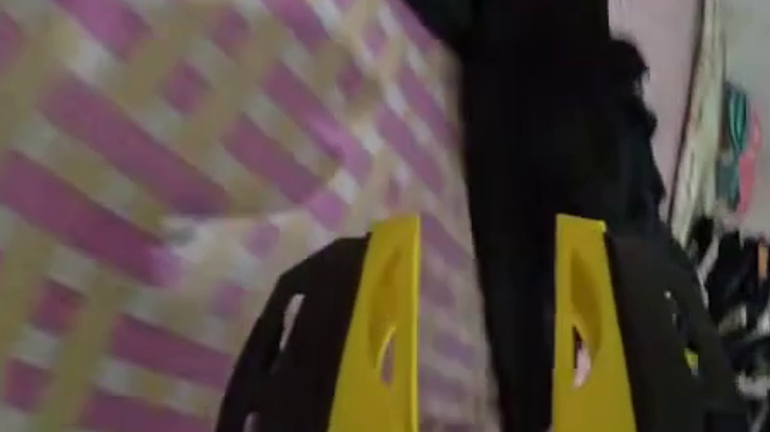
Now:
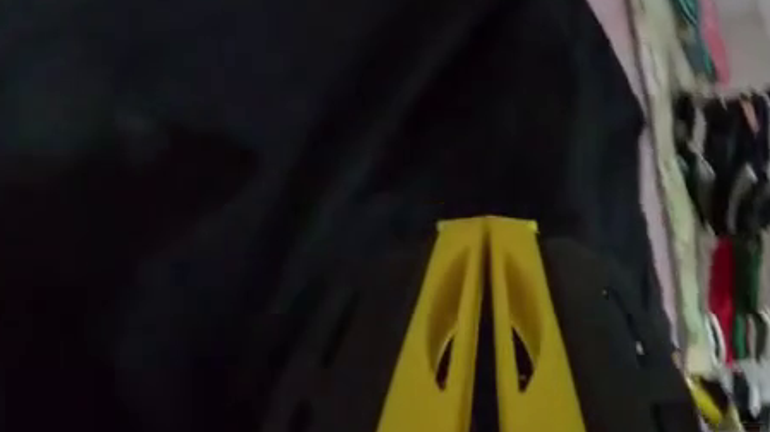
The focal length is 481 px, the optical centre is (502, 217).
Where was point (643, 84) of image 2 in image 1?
[674, 189]
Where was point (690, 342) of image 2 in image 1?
out of view
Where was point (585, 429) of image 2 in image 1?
on the gripper
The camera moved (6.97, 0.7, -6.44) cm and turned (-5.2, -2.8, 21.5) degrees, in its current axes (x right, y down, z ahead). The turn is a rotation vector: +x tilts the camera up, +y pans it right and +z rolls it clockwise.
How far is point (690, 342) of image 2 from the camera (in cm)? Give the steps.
In image 1: out of view, so can't triangulate
Estimated depth ~ 127.4 cm
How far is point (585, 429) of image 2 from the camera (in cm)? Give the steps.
In image 1: it moves with the camera, so can't triangulate
Estimated depth ~ 7.2 cm
